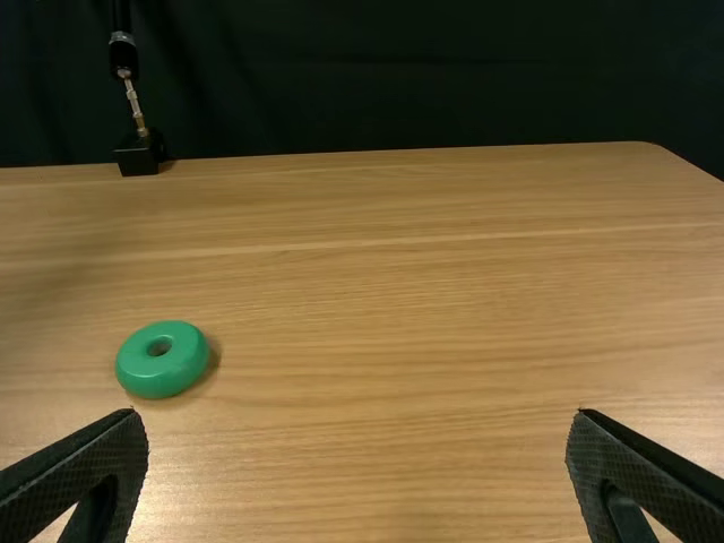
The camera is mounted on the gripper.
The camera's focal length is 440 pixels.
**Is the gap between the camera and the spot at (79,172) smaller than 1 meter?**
Yes

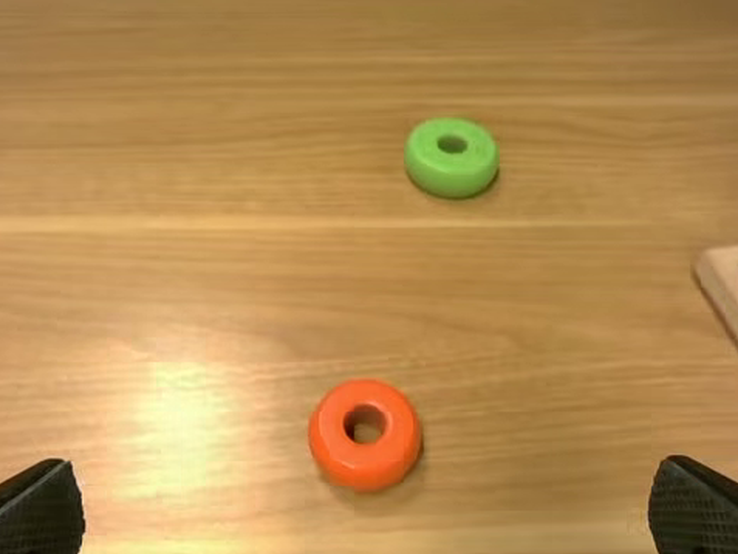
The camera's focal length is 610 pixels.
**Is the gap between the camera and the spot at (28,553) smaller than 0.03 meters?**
No

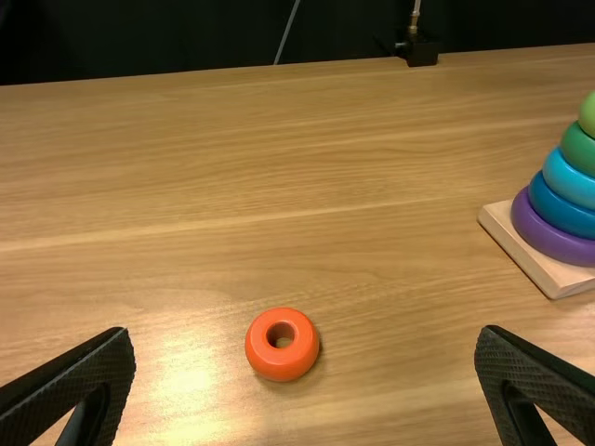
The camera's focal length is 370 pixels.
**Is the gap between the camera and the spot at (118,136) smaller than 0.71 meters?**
Yes

